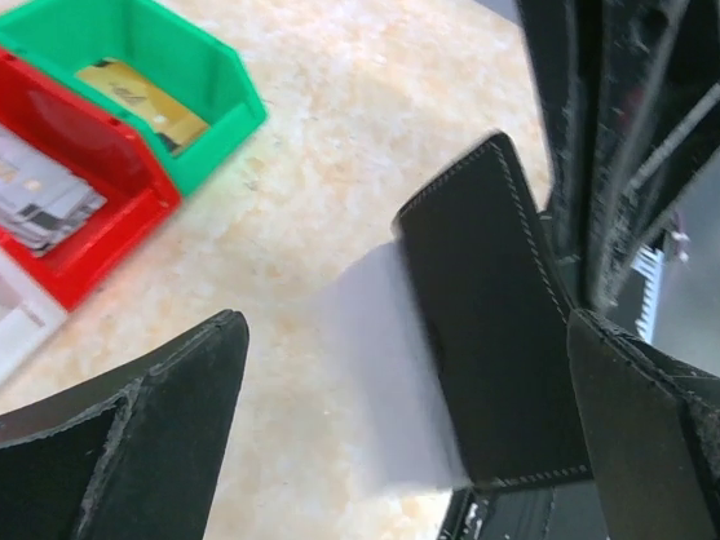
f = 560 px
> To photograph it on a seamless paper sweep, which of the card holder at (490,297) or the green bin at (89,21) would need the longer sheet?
The green bin.
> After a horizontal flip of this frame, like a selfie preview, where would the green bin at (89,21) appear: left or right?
Right.
